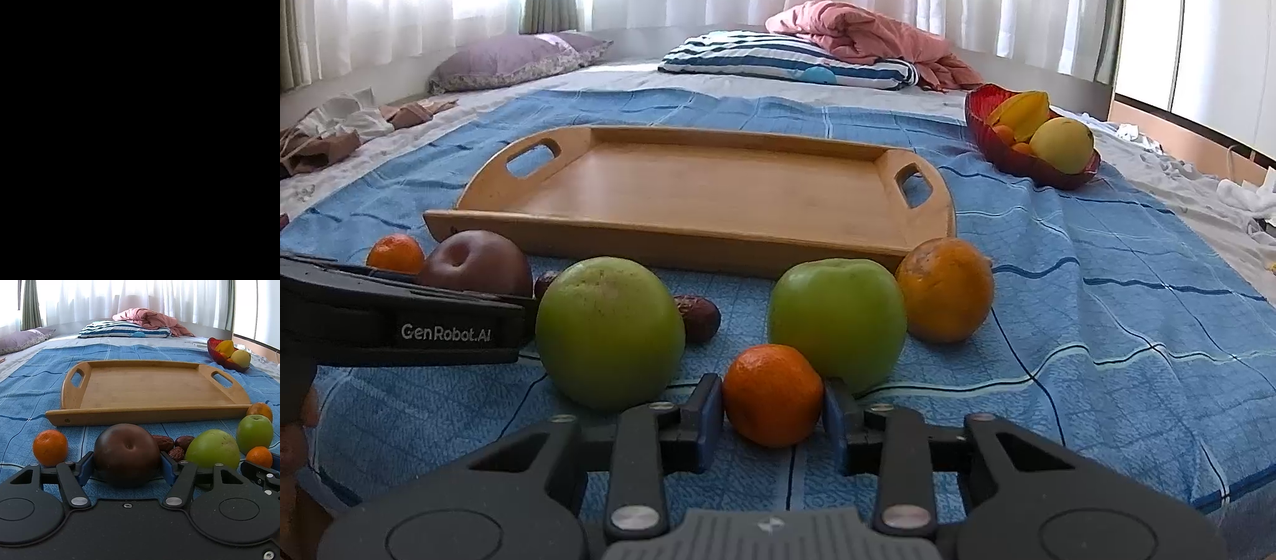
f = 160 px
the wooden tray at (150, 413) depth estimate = 0.222 metres
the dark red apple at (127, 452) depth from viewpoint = 0.128 metres
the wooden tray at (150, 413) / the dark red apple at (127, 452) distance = 0.104 metres
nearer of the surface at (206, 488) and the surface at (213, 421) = the surface at (206, 488)
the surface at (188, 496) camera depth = 0.066 metres
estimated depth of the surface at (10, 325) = 0.913 metres
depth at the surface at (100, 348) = 0.592 metres
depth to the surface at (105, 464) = 0.125 metres
